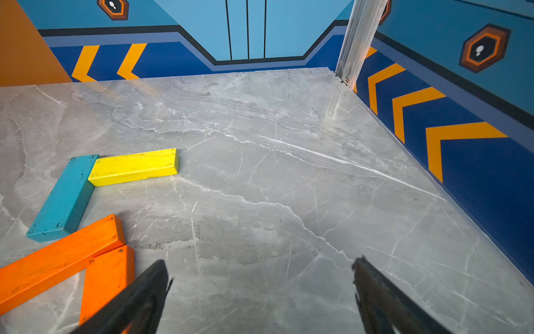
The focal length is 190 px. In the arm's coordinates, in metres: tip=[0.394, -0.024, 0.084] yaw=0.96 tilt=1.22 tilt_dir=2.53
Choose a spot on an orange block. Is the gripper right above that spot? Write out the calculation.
Orange block: at (49, 266)
Where the gripper would land: (260, 299)
Error right in the image ≈ -0.170 m
Error up in the image ≈ 0.016 m
Image right, in the arm's axes = (cos(yaw), sin(yaw)) = (cos(0.96), sin(0.96)) = (0.574, 0.819)
Image up, in the arm's axes = (-sin(yaw), cos(yaw)) = (-0.819, 0.574)
Move = error right × image right + error up × image up = -0.170 × (0.574, 0.819) + 0.016 × (-0.819, 0.574) = (-0.111, -0.130) m
New position = tip + move = (0.394, -0.024) + (-0.111, -0.130) = (0.283, -0.154) m
Distance to move = √((-0.111)² + (-0.130)²) = 0.171 m
Lined up (within 0.02 m)? 0.171 ≥ 0.02, so no
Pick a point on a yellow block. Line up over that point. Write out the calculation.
Yellow block: at (132, 167)
Where the gripper would land: (260, 299)
Error right in the image ≈ -0.148 m
Error up in the image ≈ 0.112 m
Image right, in the arm's axes = (cos(yaw), sin(yaw)) = (cos(0.96), sin(0.96)) = (0.574, 0.819)
Image up, in the arm's axes = (-sin(yaw), cos(yaw)) = (-0.819, 0.574)
Move = error right × image right + error up × image up = -0.148 × (0.574, 0.819) + 0.112 × (-0.819, 0.574) = (-0.177, -0.057) m
New position = tip + move = (0.394, -0.024) + (-0.177, -0.057) = (0.217, -0.081) m
Distance to move = √((-0.177)² + (-0.057)²) = 0.186 m
Already lined up (within 0.02 m)? 0.186 ≥ 0.02, so no
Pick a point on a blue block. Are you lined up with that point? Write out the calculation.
Blue block: at (56, 221)
Where the gripper would land: (260, 299)
Error right in the image ≈ -0.189 m
Error up in the image ≈ 0.051 m
Image right, in the arm's axes = (cos(yaw), sin(yaw)) = (cos(0.96), sin(0.96)) = (0.574, 0.819)
Image up, in the arm's axes = (-sin(yaw), cos(yaw)) = (-0.819, 0.574)
Move = error right × image right + error up × image up = -0.189 × (0.574, 0.819) + 0.051 × (-0.819, 0.574) = (-0.150, -0.126) m
New position = tip + move = (0.394, -0.024) + (-0.150, -0.126) = (0.244, -0.150) m
Distance to move = √((-0.150)² + (-0.126)²) = 0.196 m
Lined up (within 0.02 m)? 0.196 ≥ 0.02, so no
